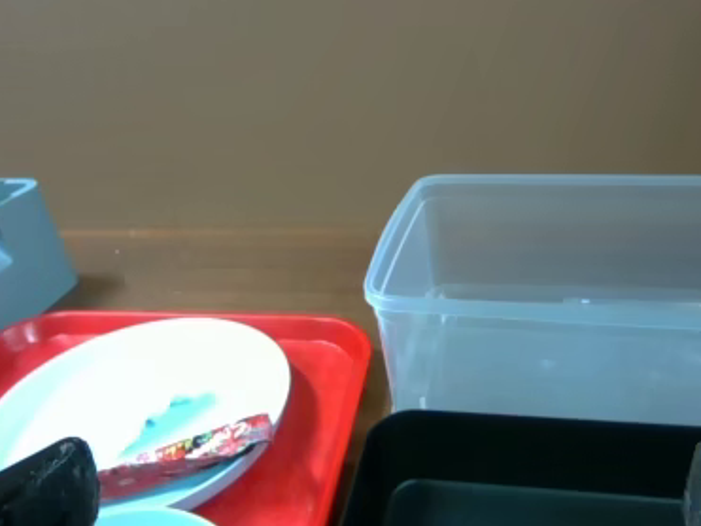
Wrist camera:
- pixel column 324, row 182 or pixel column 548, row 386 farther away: Pixel column 324, row 182
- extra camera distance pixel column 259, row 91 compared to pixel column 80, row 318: 10.3 cm
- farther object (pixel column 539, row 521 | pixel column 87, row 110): Pixel column 87, row 110
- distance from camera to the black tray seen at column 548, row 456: 31.2 cm
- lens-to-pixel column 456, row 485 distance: 32.5 cm
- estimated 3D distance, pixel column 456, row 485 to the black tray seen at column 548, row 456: 5.1 cm
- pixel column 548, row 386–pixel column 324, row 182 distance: 38.4 cm
